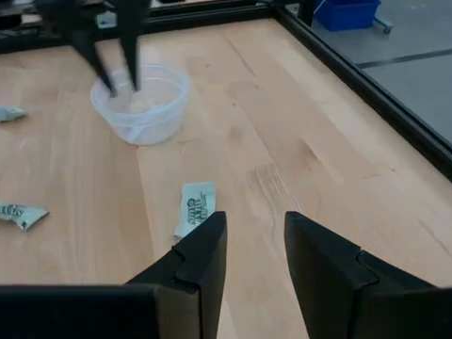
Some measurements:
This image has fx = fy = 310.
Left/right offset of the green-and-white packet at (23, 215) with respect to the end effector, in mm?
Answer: left: 194
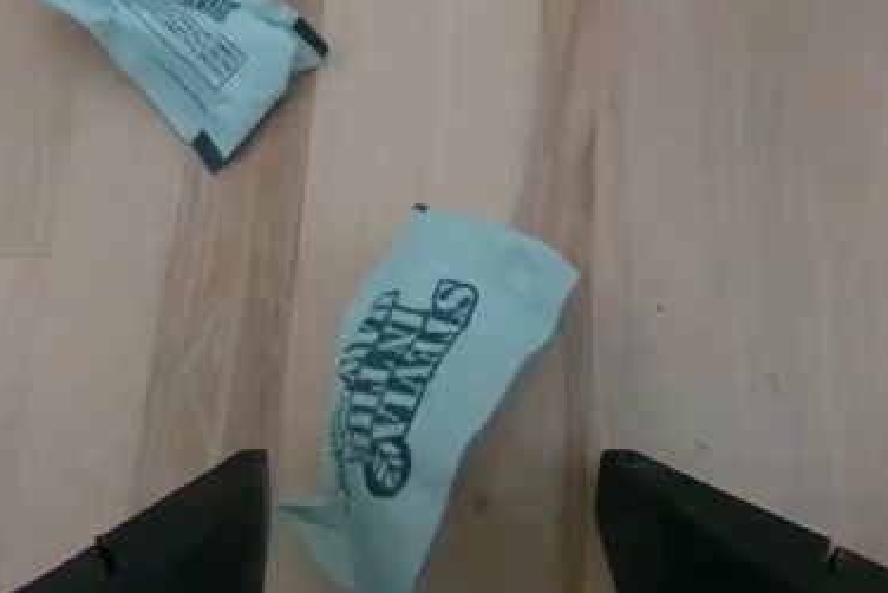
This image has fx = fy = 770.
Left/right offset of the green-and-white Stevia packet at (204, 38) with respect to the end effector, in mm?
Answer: left: 37
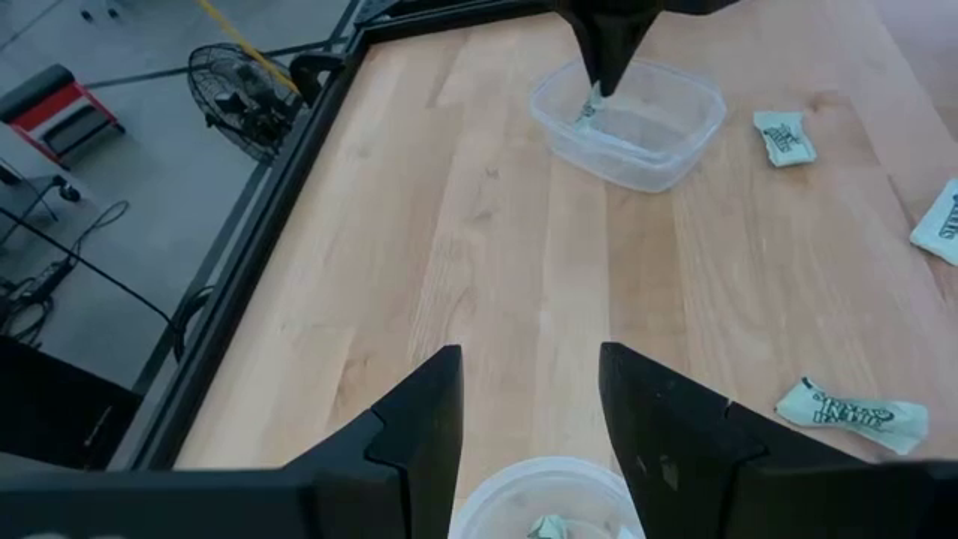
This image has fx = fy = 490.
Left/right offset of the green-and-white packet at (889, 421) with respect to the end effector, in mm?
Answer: right: 188
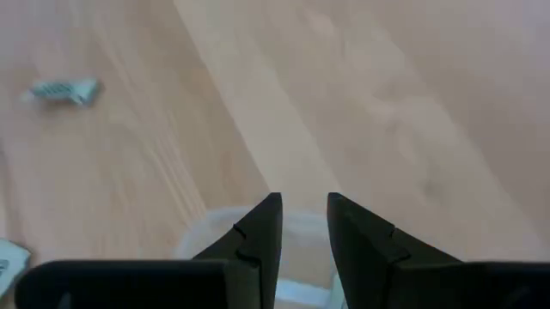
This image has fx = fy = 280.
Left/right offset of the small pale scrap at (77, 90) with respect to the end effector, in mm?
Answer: left: 179
